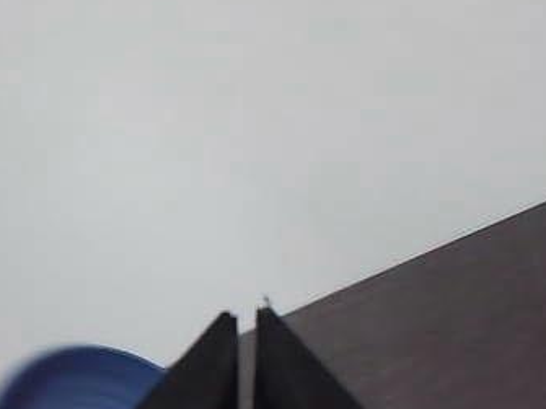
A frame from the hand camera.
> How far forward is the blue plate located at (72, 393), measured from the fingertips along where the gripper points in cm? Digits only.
20.1
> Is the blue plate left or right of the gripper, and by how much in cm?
left: 8.7
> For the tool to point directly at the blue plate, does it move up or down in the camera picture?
down
